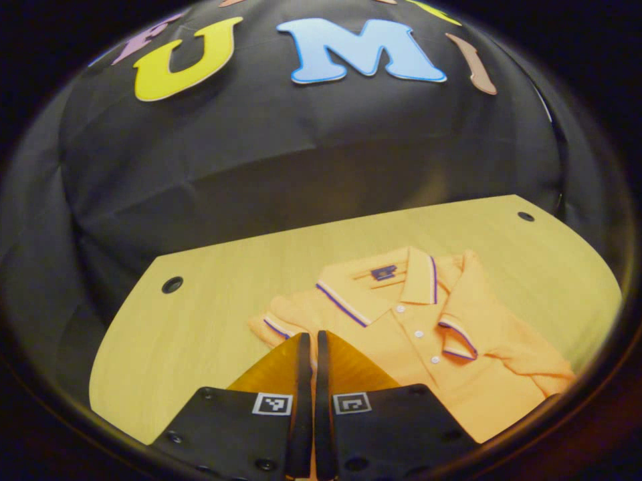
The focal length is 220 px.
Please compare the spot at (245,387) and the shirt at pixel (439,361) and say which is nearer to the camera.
I'd say the spot at (245,387).
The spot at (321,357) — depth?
10.2 cm, roughly.
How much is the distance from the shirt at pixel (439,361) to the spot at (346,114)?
About 52.8 cm, straight-line.
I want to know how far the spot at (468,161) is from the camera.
Its depth is about 47.4 cm.
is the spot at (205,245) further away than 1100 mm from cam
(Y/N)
N
